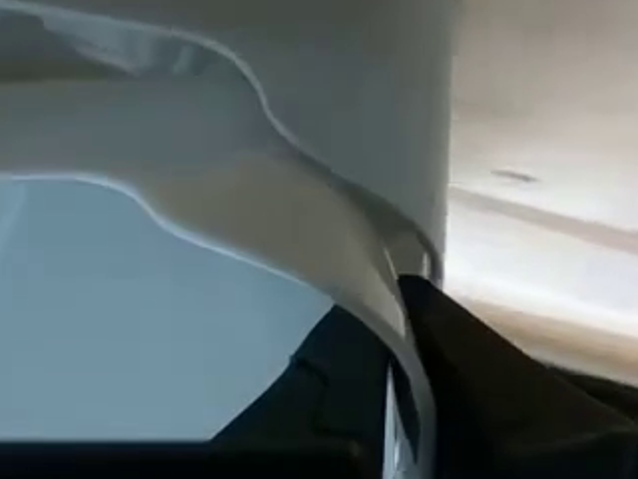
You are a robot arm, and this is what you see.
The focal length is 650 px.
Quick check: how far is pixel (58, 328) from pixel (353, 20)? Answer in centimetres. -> 12
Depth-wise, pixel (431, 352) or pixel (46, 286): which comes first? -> pixel (431, 352)
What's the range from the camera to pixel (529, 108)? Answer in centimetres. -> 17
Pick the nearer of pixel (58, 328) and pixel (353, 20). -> pixel (353, 20)
